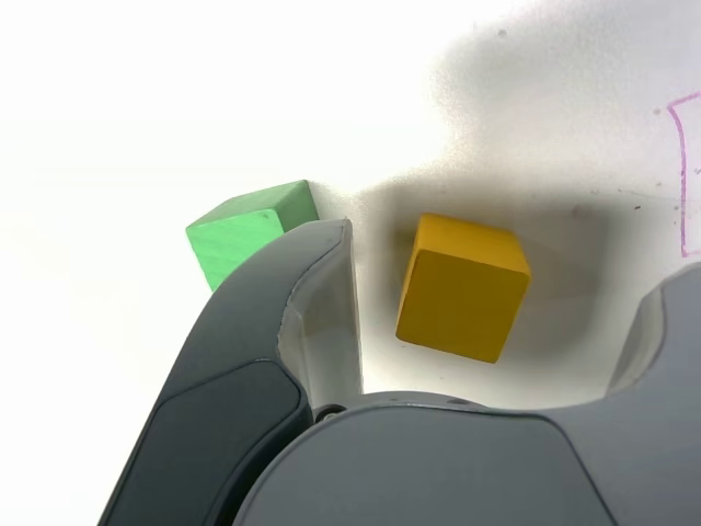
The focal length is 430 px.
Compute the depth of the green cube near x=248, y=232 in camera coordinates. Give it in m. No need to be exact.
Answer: 0.16 meters
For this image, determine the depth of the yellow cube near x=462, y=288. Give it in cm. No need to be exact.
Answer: 15 centimeters
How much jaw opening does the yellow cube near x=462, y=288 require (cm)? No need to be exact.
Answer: 4 centimeters
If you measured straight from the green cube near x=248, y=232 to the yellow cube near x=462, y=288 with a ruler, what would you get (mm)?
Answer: 81 millimeters
